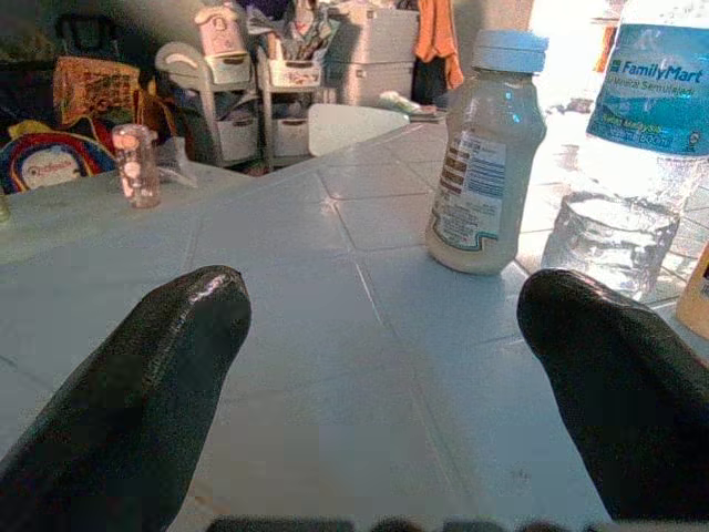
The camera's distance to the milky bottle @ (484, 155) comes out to 254 mm.
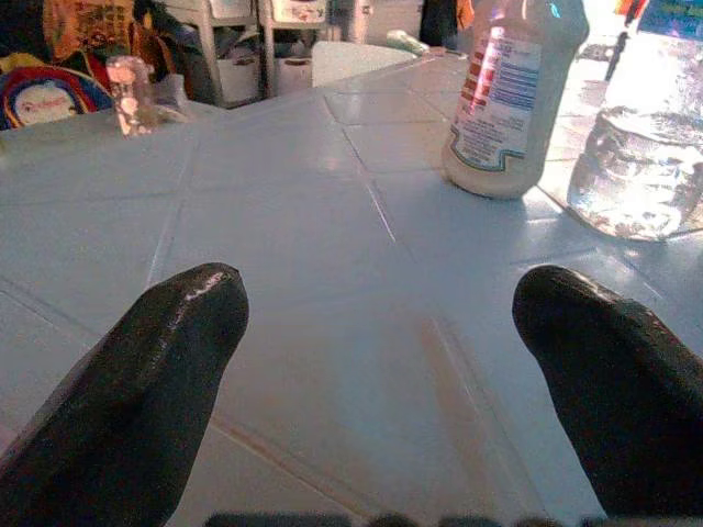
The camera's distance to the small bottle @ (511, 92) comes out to 229 mm.
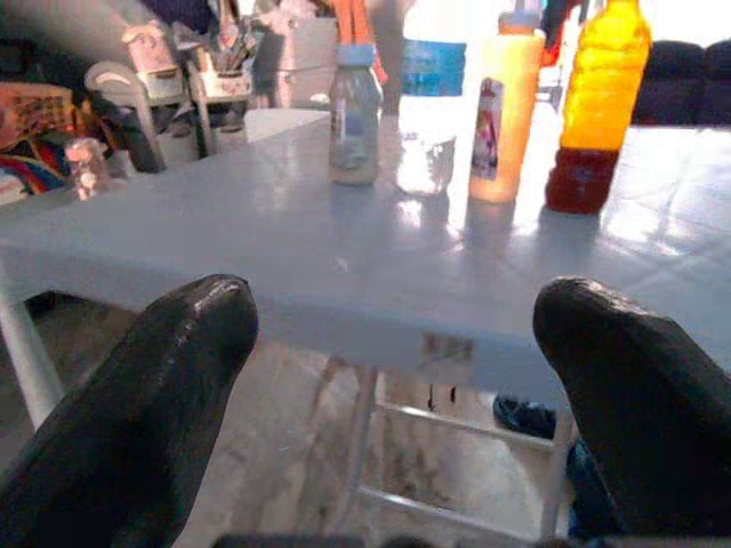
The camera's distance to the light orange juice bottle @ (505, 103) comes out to 400 mm.
